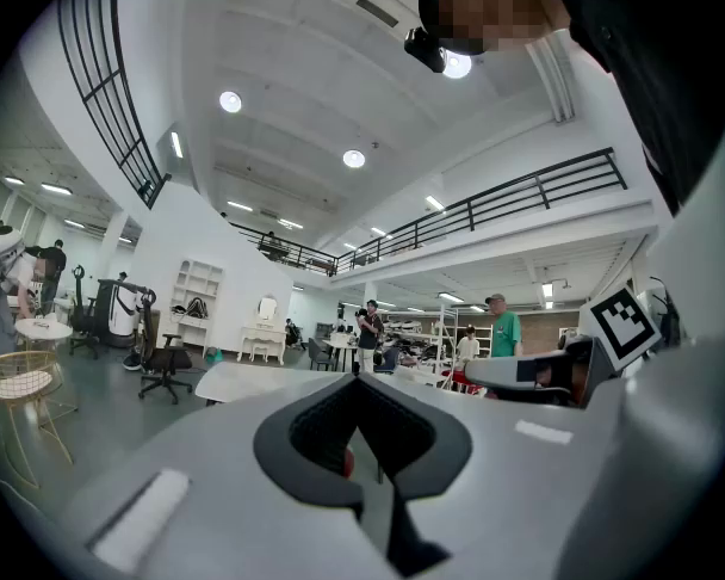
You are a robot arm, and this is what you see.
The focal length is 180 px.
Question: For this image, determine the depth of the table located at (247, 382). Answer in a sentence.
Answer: The distance between the camera and the table located at (247, 382) comes out to 91 cm.

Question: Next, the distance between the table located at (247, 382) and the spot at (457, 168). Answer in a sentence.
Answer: As the crow flies, the table located at (247, 382) to the spot at (457, 168) is 554 cm.

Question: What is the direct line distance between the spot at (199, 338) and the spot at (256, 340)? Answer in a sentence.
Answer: Taking depth into account, the spot at (199, 338) and the spot at (256, 340) are 124 cm apart.

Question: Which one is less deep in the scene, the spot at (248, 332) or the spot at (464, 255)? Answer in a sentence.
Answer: Comparing the spot at (248, 332) and the spot at (464, 255), the smaller distance from the camera belongs to the spot at (464, 255).

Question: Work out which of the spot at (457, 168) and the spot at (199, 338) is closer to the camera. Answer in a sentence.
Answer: Weighing the spot at (457, 168) against the spot at (199, 338) for camera distance, the nearer is the spot at (199, 338).

